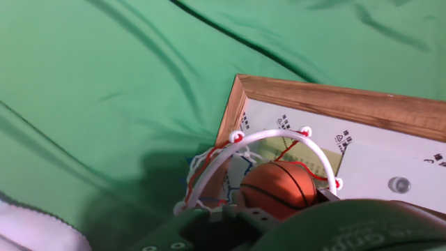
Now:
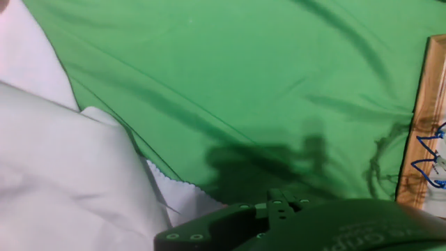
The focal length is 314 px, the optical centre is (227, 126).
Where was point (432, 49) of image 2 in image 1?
[235, 85]
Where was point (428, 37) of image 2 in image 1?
[235, 75]
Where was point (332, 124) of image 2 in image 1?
[142, 139]
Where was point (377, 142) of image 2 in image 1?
[183, 159]
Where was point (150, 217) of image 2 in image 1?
out of view
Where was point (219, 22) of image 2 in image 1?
[33, 26]
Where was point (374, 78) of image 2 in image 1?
[184, 103]
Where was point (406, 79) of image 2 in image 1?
[213, 107]
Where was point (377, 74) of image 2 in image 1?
[187, 99]
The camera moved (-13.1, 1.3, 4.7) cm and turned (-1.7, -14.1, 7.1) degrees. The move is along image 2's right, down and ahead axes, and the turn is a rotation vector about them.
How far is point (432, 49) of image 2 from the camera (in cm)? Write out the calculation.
Same point in image 1: (235, 85)
Lens distortion: small
With the camera's turn undone = (235, 85) rotated by (1.7, 14.1, -7.1) degrees = (308, 68)
Disparity in x = 308 - 432 = -124 px
Pixels from centre = 308 - 227 = 81 px
Depth = (focal length * move right - pixels from centre * move ahead) / disparity = (314 * (-13.1) - 81 * 4.7) / (-124) = (-4113.4 - 380.7) / (-124) = -4494.1 / (-124) = 36.2 cm
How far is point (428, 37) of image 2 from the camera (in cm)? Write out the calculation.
Same point in image 1: (235, 75)
Lens distortion: small
With the camera's turn undone = (235, 75) rotated by (1.7, 14.1, -7.1) degrees = (307, 58)
Disparity in x = 307 - 428 = -121 px
Pixels from centre = 307 - 227 = 80 px
Depth = (focal length * move right - pixels from centre * move ahead) / disparity = (314 * (-13.1) - 80 * 4.7) / (-121) = (-4113.4 - 376) / (-121) = -4489.4 / (-121) = 37.1 cm
